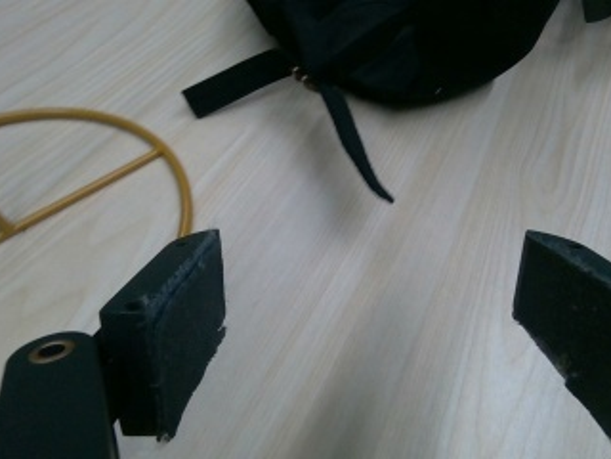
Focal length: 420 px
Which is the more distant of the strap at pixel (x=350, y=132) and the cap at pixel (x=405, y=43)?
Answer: I think the cap.
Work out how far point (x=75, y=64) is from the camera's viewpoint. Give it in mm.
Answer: Point (x=75, y=64) sits about 262 mm away.
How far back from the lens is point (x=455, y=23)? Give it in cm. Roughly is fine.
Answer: Around 21 cm.
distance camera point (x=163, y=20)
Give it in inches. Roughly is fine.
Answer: Roughly 11 in.
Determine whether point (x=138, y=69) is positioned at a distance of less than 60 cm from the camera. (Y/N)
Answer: Y.
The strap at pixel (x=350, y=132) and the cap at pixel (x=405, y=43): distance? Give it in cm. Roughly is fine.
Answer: 8 cm
